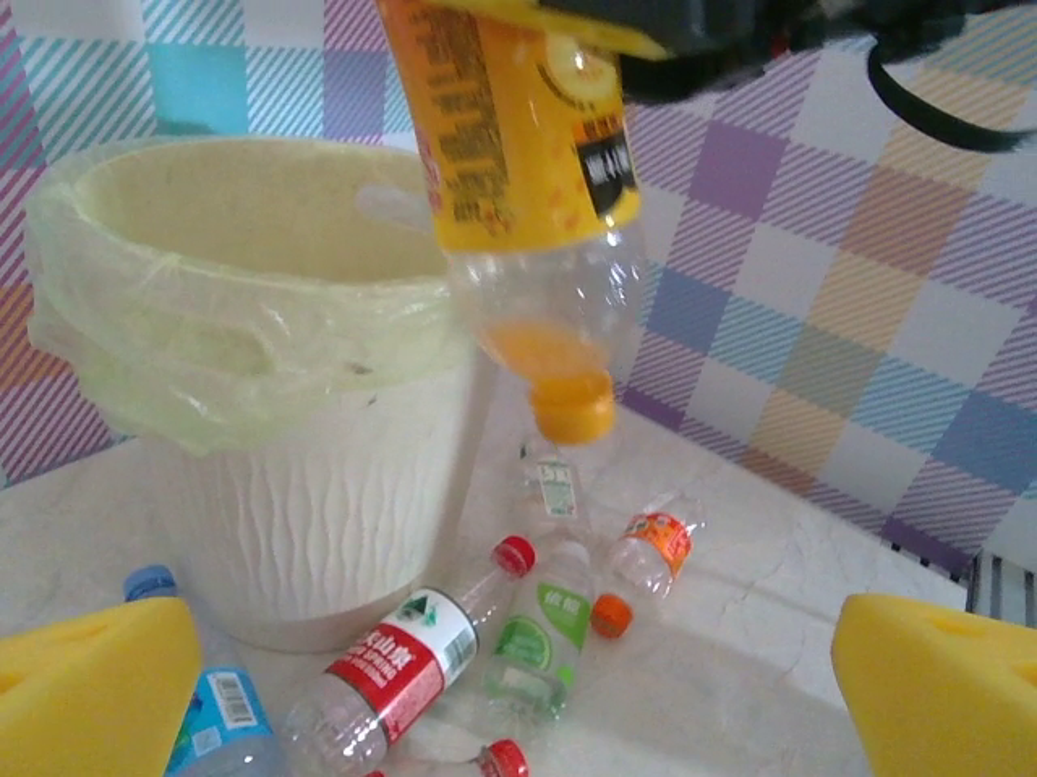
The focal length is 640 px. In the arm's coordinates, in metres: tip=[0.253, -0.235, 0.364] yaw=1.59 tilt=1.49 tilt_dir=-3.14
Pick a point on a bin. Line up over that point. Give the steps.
Bin: at (308, 502)
Where the gripper would land: below the picture
Offset right in the picture ≈ -0.089 m
Offset up in the picture ≈ 0.222 m
Picture right, in the arm's axes = (cos(yaw), sin(yaw)) = (cos(1.59), sin(1.59)) = (-0.019, 1.000)
Picture up, in the arm's axes = (-sin(yaw), cos(yaw)) = (-1.000, -0.019)
Move = offset right × picture right + offset up × picture up = -0.089 × (-0.019, 1.000) + 0.222 × (-1.000, -0.019) = (-0.220, -0.093) m
Target = tip + move = (0.253, -0.235) + (-0.220, -0.093) = (0.033, -0.328) m
Distance to move = √((-0.220)² + (-0.093)²) = 0.239 m
Lined up already (within 0.02 m)? 0.239 ≥ 0.02, so no
